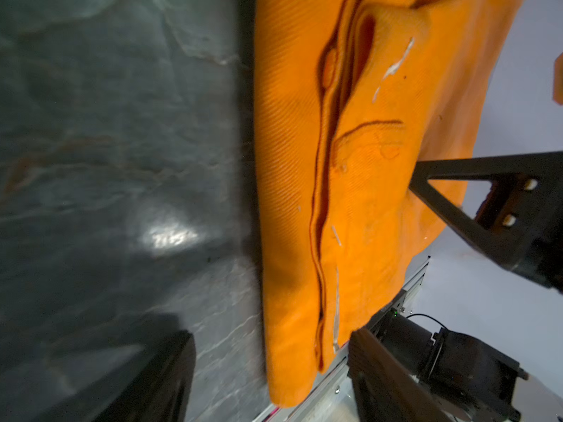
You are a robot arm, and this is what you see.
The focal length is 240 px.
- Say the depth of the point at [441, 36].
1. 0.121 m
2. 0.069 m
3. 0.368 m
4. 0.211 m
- 1
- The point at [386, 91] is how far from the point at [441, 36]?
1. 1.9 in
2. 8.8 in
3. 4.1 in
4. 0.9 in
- 1
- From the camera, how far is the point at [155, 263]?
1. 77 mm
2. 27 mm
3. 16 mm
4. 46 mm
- 1
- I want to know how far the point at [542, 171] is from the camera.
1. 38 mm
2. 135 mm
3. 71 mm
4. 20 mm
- 2
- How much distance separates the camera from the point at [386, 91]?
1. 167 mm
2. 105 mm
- 2
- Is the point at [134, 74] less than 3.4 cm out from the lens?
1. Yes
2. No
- 2
